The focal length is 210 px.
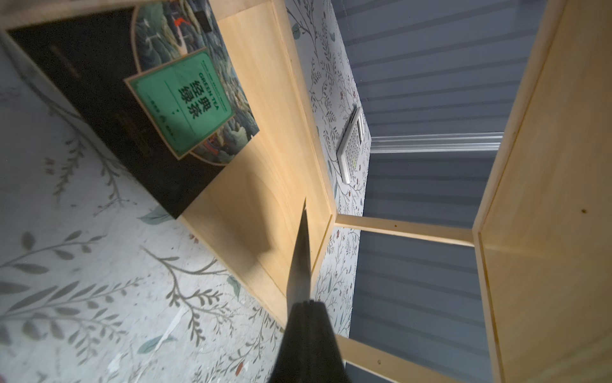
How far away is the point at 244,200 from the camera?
6.39 inches

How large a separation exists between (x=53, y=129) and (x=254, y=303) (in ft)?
0.62

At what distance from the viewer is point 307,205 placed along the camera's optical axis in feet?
0.85

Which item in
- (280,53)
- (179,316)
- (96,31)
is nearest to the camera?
(96,31)

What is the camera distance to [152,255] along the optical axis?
0.13 m

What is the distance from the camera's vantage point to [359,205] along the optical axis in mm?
582

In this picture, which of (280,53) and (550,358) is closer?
(550,358)

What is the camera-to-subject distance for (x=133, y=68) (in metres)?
0.09

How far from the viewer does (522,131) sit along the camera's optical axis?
0.17 metres

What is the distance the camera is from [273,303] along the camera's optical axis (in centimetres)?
20.3

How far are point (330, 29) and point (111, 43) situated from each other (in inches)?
13.58

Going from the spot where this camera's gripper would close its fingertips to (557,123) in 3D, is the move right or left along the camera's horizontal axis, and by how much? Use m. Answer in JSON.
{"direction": "right", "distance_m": 0.154}

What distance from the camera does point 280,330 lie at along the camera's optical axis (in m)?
0.26

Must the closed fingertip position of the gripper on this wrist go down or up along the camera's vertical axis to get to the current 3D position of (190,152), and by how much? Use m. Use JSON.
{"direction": "up", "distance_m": 0.070}

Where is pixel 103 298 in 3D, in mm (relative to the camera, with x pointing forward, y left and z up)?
(109, 103, -51)

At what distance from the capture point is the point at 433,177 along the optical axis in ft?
2.14

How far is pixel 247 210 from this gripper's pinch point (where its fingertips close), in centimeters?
9.1

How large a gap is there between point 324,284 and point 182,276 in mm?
287

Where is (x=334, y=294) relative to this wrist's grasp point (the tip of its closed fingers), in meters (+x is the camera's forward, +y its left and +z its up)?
(0.344, -0.059, -0.147)

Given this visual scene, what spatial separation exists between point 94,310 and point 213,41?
0.492ft

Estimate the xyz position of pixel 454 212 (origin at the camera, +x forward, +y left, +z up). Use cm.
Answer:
(60.3, -41.9, -5.7)

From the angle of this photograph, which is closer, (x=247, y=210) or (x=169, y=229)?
(x=169, y=229)

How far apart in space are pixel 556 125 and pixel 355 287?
0.61 meters

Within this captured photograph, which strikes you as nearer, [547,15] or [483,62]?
[547,15]

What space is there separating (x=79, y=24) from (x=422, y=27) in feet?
1.56

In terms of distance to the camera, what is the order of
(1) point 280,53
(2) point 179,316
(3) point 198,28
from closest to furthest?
(3) point 198,28 < (2) point 179,316 < (1) point 280,53

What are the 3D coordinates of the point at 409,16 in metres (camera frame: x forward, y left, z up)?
(0.371, -0.180, 0.283)
